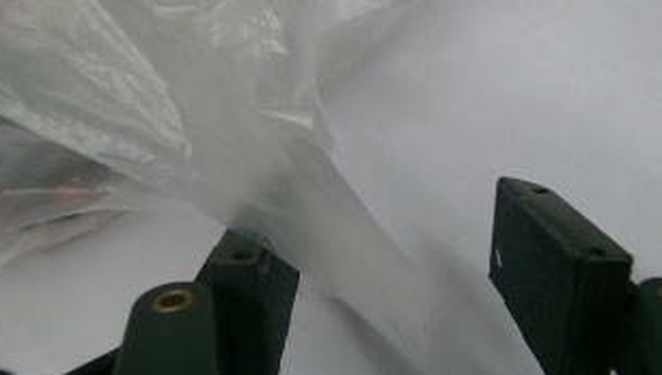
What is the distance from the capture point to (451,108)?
14.5cm

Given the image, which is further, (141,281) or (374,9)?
(374,9)

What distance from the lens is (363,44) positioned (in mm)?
160

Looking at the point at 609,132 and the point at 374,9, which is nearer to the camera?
the point at 609,132

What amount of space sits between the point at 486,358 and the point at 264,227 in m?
0.064

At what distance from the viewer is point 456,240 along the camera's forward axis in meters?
0.125

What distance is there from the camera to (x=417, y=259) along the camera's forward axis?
4.87 inches

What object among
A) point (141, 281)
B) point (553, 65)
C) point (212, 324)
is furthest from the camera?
point (553, 65)

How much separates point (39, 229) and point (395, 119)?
107 millimetres

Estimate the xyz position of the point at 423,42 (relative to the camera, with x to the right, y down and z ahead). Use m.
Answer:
(0.032, -0.050, 0.158)

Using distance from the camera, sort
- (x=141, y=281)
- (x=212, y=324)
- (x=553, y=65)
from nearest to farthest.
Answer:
(x=212, y=324), (x=141, y=281), (x=553, y=65)

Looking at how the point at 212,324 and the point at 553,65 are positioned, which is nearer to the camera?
the point at 212,324

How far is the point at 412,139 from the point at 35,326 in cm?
12.3

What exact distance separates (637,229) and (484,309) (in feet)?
0.156

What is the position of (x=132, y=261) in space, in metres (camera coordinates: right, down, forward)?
(-0.054, 0.020, 0.131)

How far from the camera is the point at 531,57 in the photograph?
15.0 cm

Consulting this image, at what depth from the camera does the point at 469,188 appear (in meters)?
0.132

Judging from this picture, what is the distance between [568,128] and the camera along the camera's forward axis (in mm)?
137

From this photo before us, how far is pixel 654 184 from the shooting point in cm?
12.5

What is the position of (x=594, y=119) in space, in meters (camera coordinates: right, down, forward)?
(0.080, -0.021, 0.137)

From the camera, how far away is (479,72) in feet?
0.492

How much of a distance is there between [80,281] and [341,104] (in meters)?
0.093

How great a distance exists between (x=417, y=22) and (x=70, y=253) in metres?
0.132
